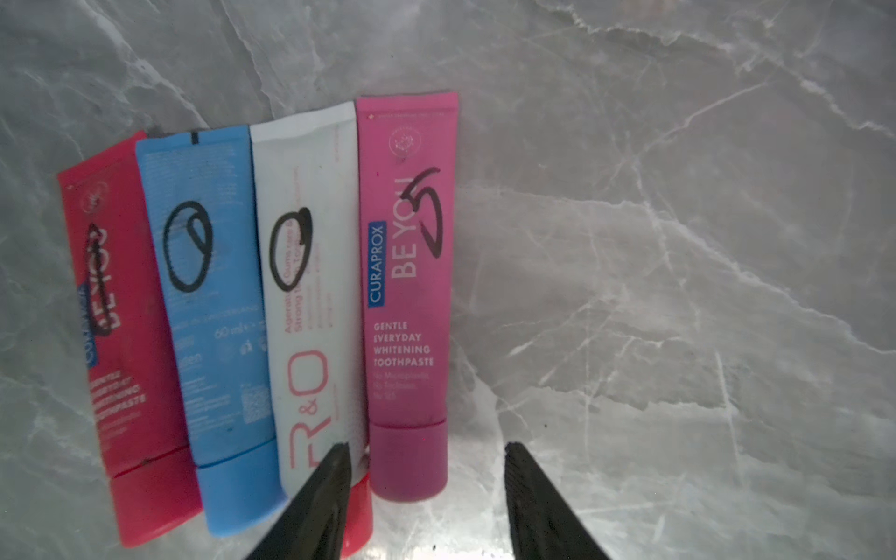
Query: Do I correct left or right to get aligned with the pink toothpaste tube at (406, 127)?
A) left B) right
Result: A
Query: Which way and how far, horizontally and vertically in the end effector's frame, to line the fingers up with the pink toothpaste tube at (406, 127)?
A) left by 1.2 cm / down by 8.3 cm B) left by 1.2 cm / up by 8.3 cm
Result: B
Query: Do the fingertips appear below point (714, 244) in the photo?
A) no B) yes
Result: B
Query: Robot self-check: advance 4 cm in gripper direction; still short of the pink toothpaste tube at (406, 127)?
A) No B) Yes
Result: B
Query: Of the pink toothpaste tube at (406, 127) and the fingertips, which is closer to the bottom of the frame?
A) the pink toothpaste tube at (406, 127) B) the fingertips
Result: B
